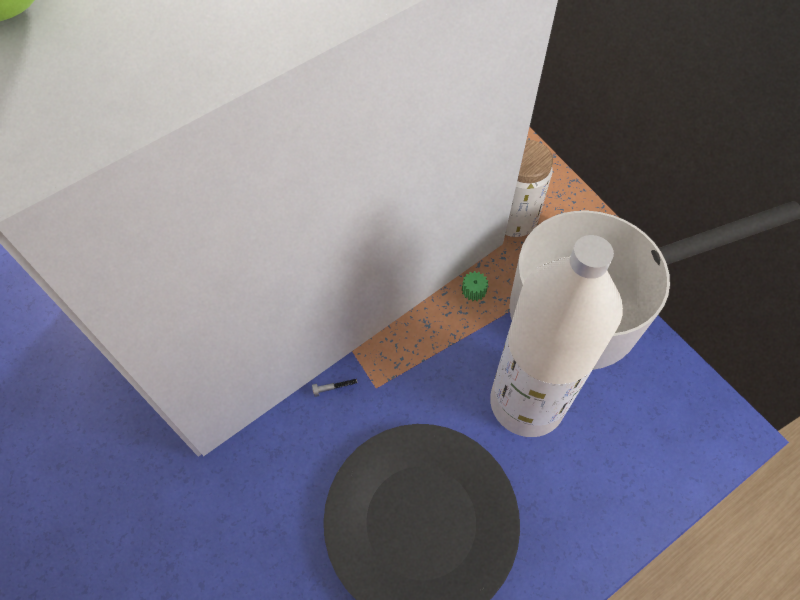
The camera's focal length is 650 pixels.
[request] Has the gear at <474, 286> got more than 100 centimetres of space between it and the camera?
[reply] no
[request] How far is the bottle at <556, 338> from me, looking through this camera? Report lengths in centimetres. Digits only.
[reply] 54.5
[request] What is the Euclidean distance between the bottle at <556, 338> and the bolt at <331, 386>? Report lengths in centimetres. Digits only.
[reply] 31.4
